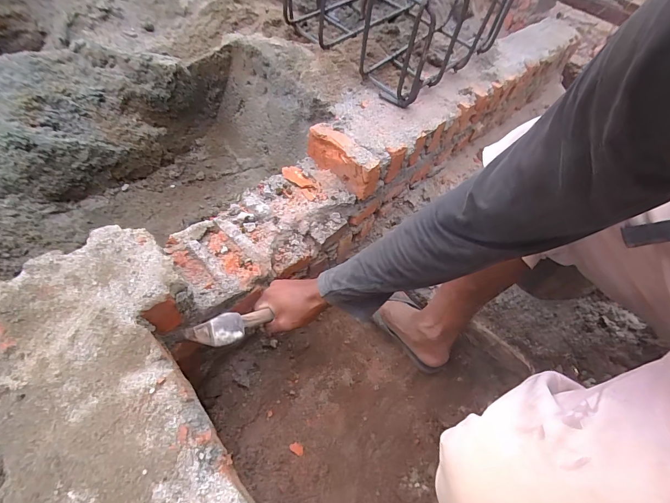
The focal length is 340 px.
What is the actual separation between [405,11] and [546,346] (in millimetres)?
880

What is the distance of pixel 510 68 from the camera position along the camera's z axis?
879mm

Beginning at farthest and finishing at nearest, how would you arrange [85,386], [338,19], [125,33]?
[338,19] > [125,33] > [85,386]

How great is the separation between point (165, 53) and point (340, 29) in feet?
1.450

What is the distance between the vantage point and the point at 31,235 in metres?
0.642

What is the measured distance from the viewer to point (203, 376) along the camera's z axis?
1.944ft

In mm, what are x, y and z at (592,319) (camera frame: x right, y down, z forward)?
(457, 121, 603)

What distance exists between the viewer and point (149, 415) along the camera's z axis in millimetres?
324

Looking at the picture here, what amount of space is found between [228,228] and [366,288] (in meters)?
0.257

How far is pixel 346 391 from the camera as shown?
2.127 ft

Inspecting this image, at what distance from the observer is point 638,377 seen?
0.978 feet

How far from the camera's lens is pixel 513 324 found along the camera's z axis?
626 mm

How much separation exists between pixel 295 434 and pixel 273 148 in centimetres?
63.1

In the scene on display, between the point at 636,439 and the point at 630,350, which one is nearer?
the point at 636,439

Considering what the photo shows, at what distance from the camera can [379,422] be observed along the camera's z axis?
62.3 cm

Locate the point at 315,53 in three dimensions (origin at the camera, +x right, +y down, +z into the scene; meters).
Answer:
(-0.046, -0.451, 0.772)

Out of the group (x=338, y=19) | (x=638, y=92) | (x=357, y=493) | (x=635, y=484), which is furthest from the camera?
(x=338, y=19)

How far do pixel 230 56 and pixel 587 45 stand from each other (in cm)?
164.2

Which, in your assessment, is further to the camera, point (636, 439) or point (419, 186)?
point (419, 186)

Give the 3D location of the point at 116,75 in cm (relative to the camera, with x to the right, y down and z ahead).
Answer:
(-48.4, -38.9, 74.5)

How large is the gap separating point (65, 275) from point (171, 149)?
0.560 metres

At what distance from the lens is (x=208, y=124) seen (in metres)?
0.896
